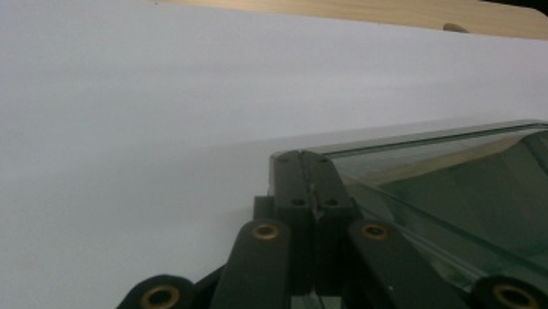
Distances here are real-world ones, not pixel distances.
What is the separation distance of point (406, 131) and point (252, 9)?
0.175 metres

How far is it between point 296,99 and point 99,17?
5.51 inches

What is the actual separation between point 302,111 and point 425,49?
0.566 feet

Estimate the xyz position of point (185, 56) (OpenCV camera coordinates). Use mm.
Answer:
(-58, -65, 218)

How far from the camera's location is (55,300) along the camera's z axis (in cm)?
13.0

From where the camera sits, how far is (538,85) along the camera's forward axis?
354 mm

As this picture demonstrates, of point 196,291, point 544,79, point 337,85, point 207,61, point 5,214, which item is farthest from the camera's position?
point 544,79

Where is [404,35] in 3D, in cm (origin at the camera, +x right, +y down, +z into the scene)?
(12.5, -11.4, 31.8)

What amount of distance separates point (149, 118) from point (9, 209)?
7.8cm

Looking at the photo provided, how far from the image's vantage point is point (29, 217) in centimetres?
14.2

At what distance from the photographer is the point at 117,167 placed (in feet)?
0.544

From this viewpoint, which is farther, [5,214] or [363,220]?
[5,214]

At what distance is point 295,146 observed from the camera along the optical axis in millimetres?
209

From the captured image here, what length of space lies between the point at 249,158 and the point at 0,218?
11.9 centimetres

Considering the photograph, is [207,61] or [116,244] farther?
[207,61]

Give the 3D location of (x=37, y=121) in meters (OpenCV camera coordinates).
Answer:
(-0.120, -0.017, 0.164)

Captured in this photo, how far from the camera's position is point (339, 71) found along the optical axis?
259 millimetres

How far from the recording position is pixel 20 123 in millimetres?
161

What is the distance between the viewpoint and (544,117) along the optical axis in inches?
12.74

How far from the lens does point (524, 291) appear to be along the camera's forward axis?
0.057 meters

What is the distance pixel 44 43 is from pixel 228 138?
120 millimetres

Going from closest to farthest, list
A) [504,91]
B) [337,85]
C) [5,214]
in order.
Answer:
[5,214] → [337,85] → [504,91]
